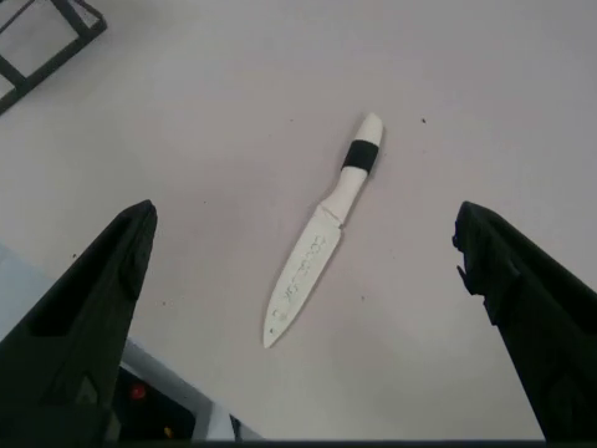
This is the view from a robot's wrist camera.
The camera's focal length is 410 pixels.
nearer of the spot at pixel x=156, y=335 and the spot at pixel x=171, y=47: The spot at pixel x=156, y=335.
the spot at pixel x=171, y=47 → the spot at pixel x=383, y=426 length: 342 millimeters.
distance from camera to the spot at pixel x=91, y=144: 324 millimeters.
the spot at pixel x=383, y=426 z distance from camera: 266 millimeters.
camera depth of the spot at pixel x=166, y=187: 312 millimeters.
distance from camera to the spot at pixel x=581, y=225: 300 millimeters.
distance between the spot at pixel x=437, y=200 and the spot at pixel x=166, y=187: 206 millimeters.
